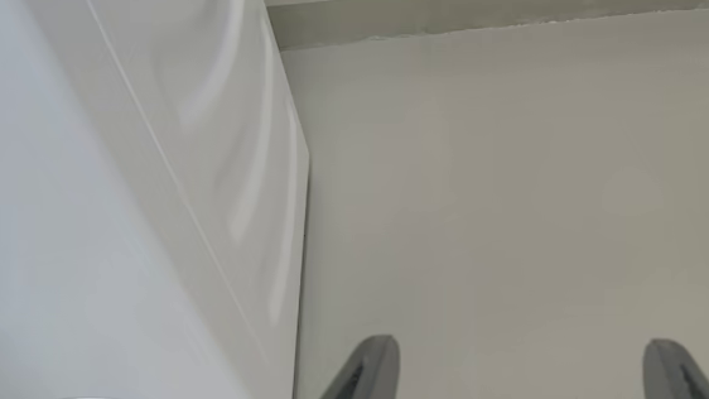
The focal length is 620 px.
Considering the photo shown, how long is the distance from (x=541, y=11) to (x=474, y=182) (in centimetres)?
41.7

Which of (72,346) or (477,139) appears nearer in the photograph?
(72,346)

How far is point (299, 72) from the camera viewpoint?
978 mm

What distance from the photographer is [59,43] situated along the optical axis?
282 millimetres

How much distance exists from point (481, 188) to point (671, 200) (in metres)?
0.212

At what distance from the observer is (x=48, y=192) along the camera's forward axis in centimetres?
31.9

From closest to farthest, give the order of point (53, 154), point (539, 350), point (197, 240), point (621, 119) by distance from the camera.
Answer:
point (53, 154)
point (197, 240)
point (539, 350)
point (621, 119)

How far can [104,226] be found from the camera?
0.332 meters

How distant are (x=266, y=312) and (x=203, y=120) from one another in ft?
0.508

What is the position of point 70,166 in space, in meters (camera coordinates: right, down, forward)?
(-0.121, -0.014, 0.308)

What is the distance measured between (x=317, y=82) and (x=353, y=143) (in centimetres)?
17.0

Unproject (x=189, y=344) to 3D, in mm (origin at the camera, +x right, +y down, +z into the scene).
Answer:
(-95, 85, 392)

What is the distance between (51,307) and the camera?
0.372 meters

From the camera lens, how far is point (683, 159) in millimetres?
679

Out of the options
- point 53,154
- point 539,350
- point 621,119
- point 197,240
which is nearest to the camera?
point 53,154

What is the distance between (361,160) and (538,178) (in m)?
0.215

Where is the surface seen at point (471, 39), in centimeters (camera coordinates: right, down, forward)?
(18.0, -24.9, 98.8)

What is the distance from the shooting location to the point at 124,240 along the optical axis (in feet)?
1.106

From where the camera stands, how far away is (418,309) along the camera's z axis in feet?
1.941

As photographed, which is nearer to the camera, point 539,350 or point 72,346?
point 72,346

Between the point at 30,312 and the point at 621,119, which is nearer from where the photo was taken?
the point at 30,312

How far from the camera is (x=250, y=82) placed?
0.564 meters

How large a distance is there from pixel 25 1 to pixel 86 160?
2.75 inches
